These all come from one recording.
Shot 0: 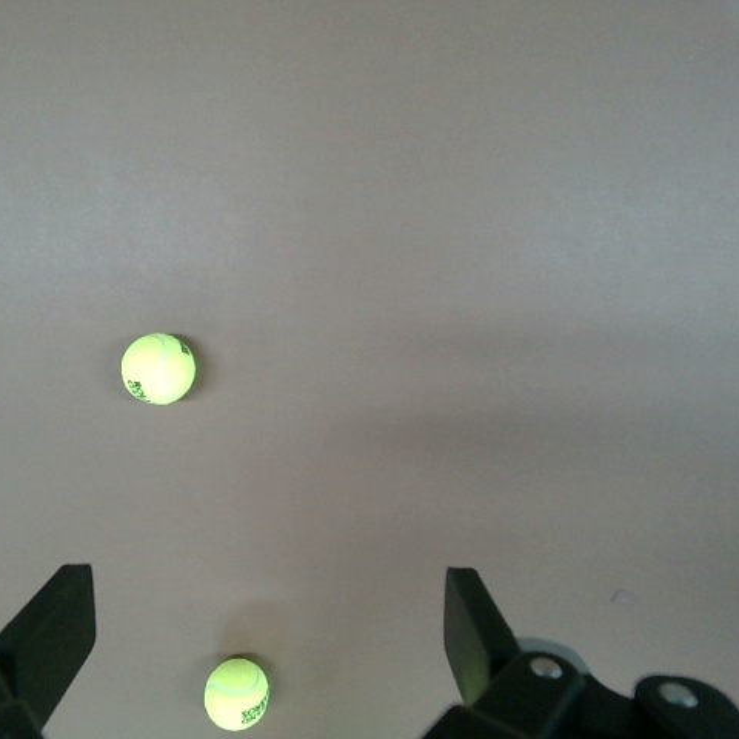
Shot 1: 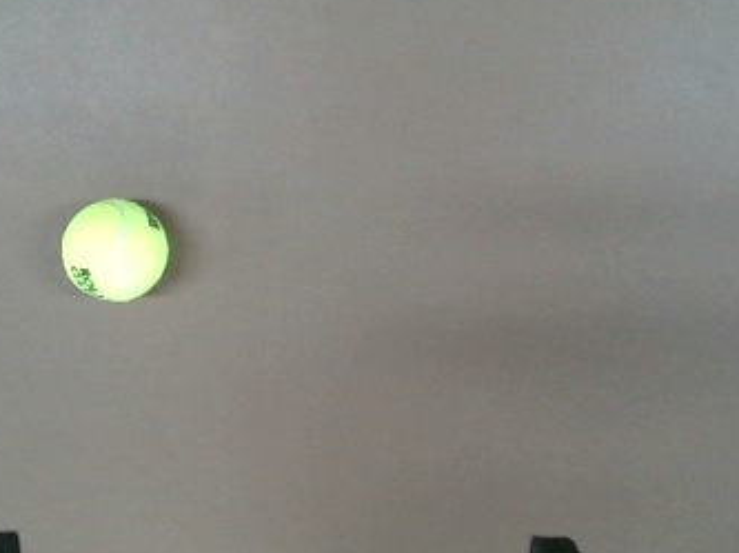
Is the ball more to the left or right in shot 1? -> left
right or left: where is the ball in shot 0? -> left
